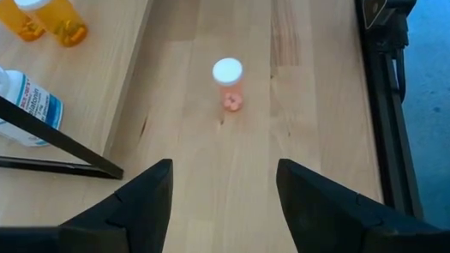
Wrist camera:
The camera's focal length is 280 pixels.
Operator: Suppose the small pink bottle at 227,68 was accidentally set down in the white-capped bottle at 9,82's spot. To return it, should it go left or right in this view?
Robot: Right.
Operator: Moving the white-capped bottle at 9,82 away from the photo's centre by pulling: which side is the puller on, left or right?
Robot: Left.
